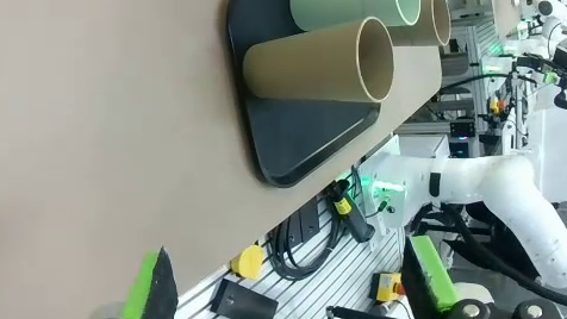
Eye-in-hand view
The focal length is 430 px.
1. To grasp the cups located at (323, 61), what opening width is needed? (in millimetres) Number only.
72
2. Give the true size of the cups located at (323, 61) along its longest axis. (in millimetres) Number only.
168
